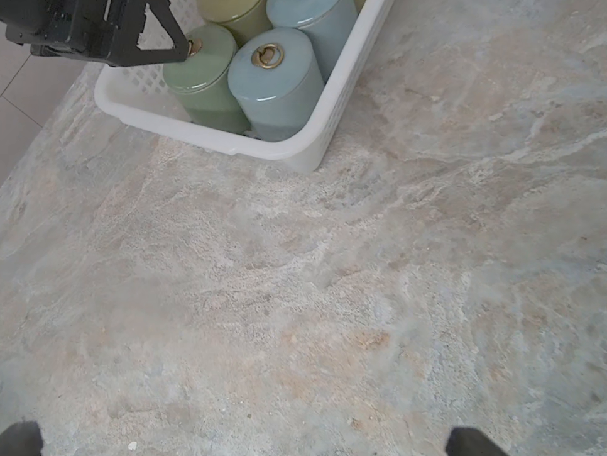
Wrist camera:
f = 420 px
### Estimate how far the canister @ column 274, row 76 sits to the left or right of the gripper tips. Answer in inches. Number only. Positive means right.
+1

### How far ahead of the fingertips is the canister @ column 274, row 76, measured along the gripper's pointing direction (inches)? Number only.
13

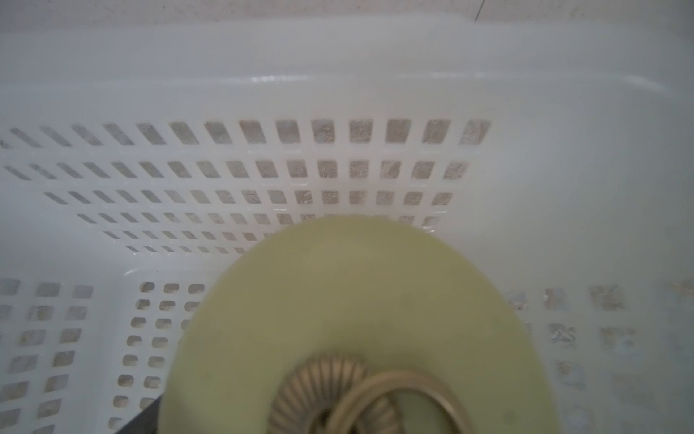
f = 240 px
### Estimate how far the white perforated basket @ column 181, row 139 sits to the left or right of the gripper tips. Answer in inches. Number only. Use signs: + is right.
-2

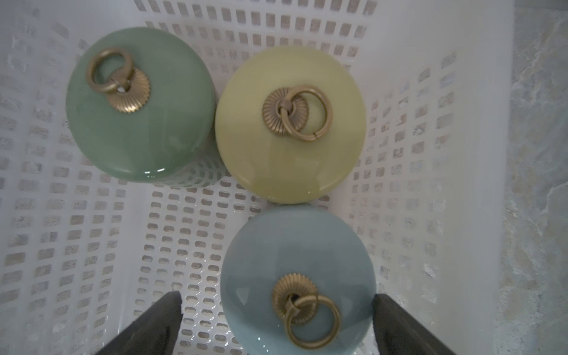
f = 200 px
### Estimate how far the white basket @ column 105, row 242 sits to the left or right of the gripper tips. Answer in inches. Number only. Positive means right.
-6

